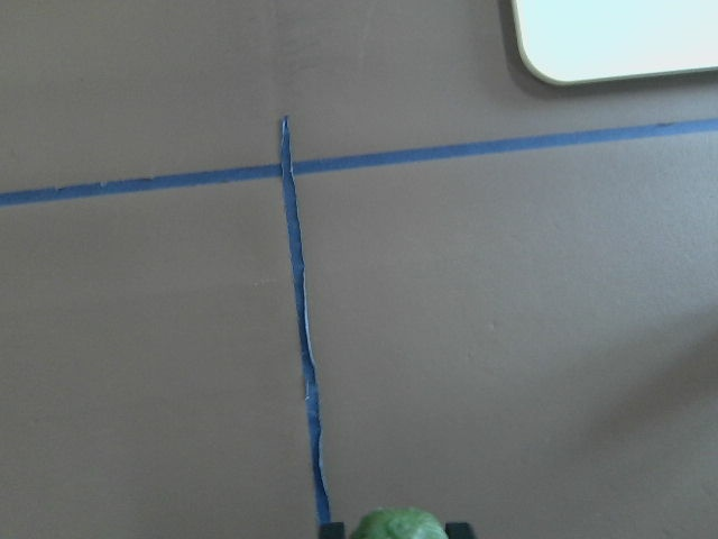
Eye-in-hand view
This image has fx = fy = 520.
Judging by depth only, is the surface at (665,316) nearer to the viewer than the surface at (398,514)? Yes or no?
no
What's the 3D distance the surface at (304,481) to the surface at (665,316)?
around 0.303 metres
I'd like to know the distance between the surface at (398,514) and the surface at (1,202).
around 0.369 metres
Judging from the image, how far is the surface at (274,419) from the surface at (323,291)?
around 0.099 metres
